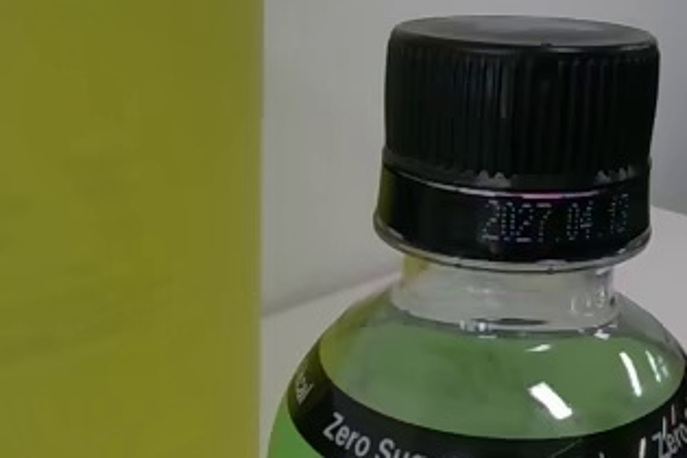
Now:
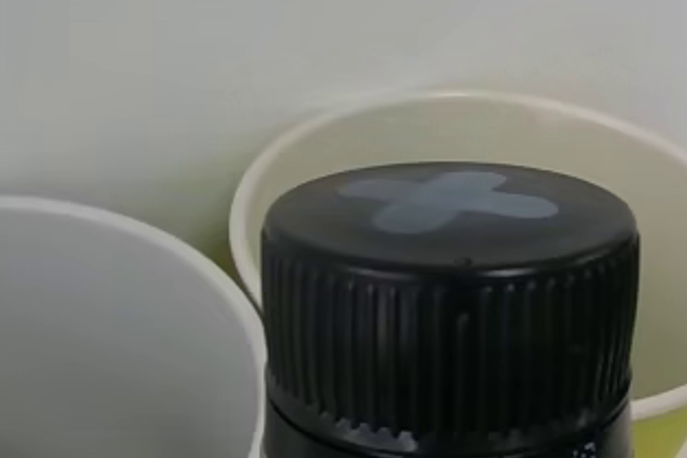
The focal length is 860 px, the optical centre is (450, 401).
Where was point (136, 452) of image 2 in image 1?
out of view
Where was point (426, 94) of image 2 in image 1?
out of view
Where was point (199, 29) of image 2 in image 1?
out of view
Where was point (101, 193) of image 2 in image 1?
out of view
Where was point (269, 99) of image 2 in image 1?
out of view
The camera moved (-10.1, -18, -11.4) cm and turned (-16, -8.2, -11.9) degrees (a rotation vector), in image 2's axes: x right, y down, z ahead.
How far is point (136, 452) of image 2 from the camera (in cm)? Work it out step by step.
Match in image 1: out of view, so can't triangulate
Depth ≈ 36.7 cm
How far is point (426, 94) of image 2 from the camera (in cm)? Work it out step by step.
Match in image 1: out of view, so can't triangulate
Depth ≈ 38.6 cm
